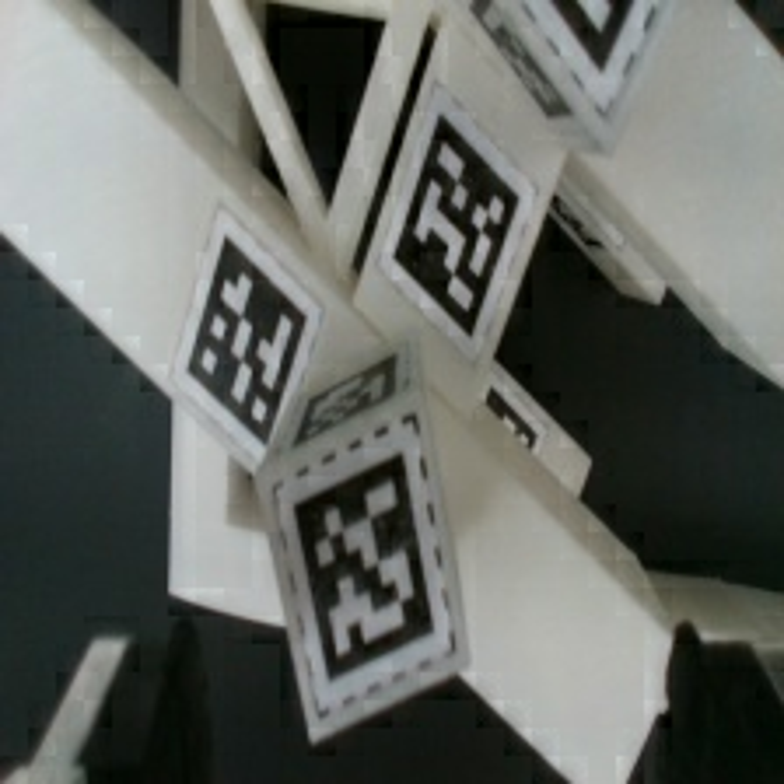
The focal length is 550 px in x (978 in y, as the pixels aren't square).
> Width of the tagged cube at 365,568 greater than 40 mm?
no
